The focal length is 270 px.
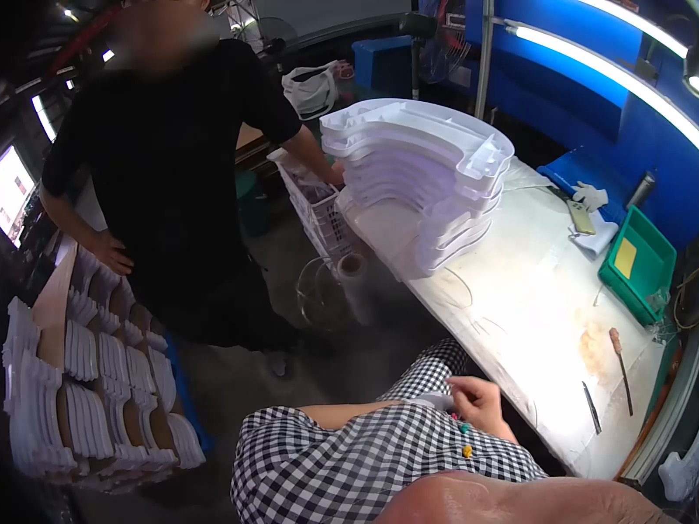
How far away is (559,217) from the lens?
2.156 feet

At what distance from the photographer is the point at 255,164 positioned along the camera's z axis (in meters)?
1.741

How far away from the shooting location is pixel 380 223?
2.524 ft

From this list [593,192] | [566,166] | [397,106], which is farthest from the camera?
[566,166]

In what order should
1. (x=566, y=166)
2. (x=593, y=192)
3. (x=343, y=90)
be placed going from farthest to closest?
1. (x=343, y=90)
2. (x=566, y=166)
3. (x=593, y=192)

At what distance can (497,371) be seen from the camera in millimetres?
483

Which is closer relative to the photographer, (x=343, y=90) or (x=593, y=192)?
(x=593, y=192)

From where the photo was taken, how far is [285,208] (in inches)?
66.80

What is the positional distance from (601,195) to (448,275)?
30.47 inches

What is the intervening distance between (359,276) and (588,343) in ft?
2.663

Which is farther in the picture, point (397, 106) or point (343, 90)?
point (343, 90)

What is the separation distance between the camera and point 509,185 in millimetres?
759

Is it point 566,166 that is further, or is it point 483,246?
point 566,166

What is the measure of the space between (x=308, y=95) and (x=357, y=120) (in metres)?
0.799

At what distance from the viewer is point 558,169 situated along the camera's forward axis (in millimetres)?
780

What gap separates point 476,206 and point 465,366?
422 mm

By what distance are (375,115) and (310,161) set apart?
0.731ft

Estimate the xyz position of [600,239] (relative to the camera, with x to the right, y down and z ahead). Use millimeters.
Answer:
(769, -75, 557)

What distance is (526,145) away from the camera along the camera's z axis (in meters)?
1.350

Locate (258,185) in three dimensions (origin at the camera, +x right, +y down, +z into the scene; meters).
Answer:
(-0.649, -0.538, 1.777)

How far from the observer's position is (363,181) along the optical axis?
71.2 cm

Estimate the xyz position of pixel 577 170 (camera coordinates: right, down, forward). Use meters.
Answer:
(0.932, -0.393, 0.769)

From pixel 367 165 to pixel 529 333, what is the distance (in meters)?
0.582
